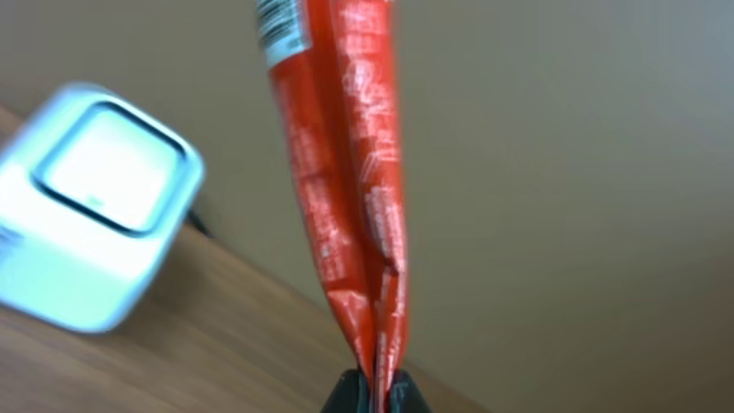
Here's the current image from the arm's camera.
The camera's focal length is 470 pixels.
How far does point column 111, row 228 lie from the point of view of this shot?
The depth is 26.9 centimetres.
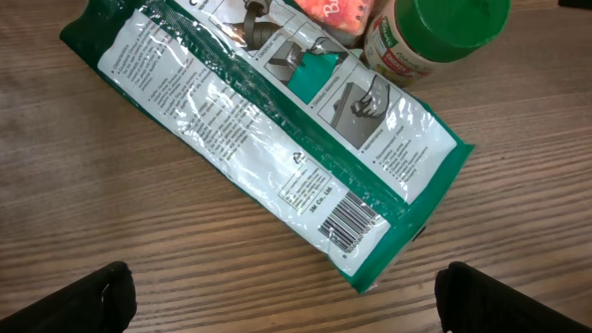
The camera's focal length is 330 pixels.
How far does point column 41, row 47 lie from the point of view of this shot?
The depth is 23.7 centimetres.
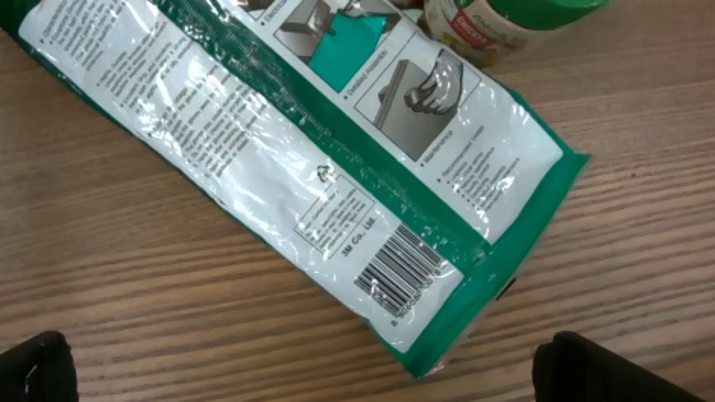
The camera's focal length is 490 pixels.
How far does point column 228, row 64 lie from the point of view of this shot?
The depth is 21.0 centimetres.
